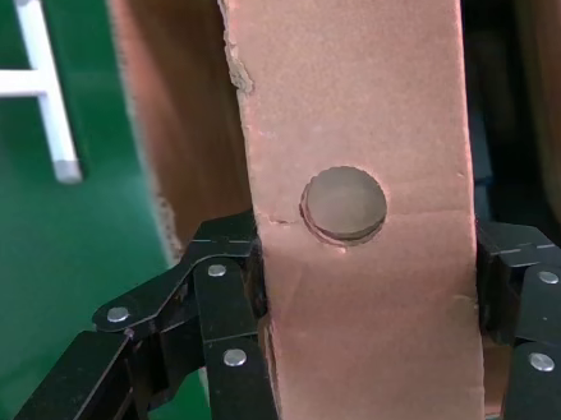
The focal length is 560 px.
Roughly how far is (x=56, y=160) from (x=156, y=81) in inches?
46.61

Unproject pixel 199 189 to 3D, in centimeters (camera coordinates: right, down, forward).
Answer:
(-6.3, -1.7, 44.8)

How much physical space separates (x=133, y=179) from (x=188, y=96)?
1031 millimetres

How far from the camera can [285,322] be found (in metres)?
0.144

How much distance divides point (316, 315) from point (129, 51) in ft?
0.968

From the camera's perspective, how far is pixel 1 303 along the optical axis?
1716 millimetres

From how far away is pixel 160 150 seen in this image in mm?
401

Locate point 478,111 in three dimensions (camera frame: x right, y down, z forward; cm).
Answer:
(20.7, -10.3, 56.4)

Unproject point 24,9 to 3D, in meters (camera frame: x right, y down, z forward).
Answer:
(-0.630, -0.497, 1.387)

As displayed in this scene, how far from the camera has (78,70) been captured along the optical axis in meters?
1.407

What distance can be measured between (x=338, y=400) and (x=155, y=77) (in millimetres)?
317

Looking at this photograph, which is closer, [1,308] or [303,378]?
[303,378]

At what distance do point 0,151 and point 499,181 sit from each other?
55.04 inches

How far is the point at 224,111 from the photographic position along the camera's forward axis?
517mm

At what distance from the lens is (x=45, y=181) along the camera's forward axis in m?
1.537

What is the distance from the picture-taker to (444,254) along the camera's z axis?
0.440 feet

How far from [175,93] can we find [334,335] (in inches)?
13.01

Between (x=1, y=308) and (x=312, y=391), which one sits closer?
(x=312, y=391)

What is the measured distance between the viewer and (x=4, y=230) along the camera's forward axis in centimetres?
163.7

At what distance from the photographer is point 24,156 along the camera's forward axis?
1536 millimetres
